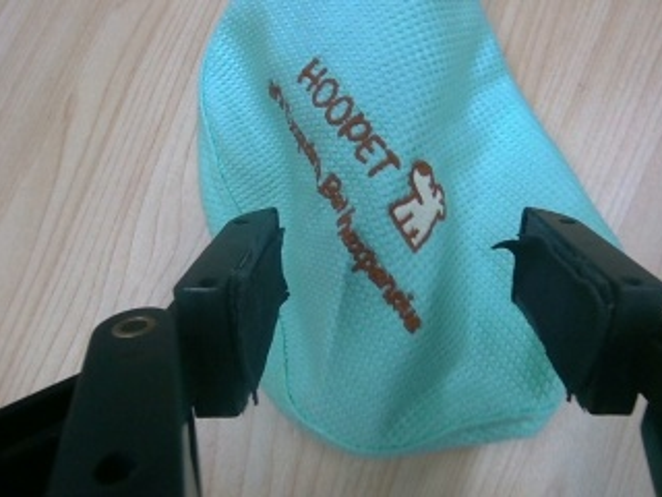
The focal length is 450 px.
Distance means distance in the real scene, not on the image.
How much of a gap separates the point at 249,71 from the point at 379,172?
0.252ft

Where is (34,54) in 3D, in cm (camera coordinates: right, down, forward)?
(-12.8, -8.4, 20.5)

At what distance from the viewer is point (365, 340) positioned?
134mm

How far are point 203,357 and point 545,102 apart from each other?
0.15 m

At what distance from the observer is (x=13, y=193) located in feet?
0.64

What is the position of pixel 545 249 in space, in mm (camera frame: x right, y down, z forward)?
(46, 0, 93)

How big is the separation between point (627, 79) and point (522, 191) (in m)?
0.06

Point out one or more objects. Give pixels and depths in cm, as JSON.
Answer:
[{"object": "pouch", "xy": [385, 208], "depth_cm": 12.7}]

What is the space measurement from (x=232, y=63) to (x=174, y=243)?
0.07 metres

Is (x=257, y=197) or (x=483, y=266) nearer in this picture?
(x=483, y=266)

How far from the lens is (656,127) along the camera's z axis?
15.2cm

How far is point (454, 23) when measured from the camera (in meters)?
0.14

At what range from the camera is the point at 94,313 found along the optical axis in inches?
7.11

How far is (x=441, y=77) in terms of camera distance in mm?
133

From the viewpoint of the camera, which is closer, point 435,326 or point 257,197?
point 435,326

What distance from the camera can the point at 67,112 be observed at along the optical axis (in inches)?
7.77

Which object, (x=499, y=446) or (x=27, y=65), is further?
(x=27, y=65)

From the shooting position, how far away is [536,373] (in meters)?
0.13
